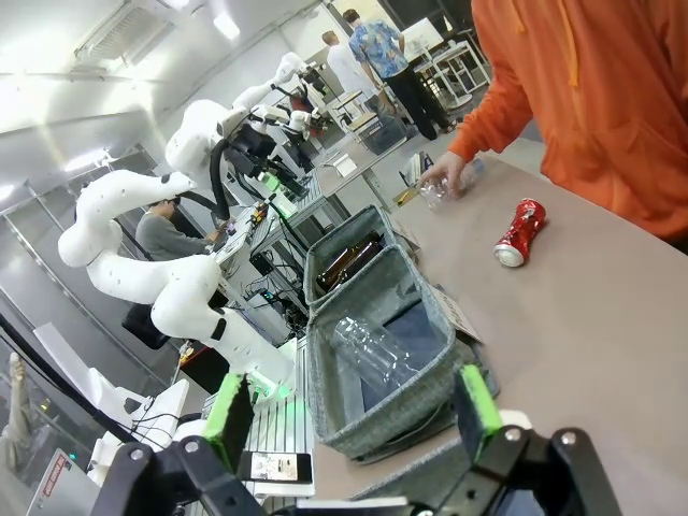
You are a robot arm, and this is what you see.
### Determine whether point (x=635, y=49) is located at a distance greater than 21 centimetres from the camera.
yes

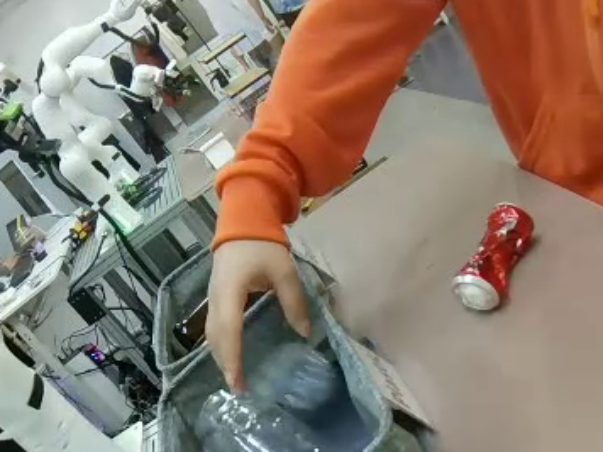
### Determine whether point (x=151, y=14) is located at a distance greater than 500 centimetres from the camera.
no

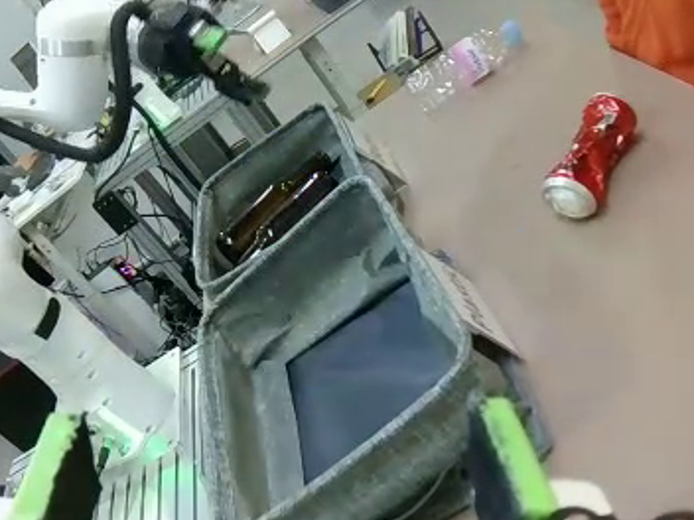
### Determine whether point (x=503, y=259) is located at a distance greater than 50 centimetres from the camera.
yes

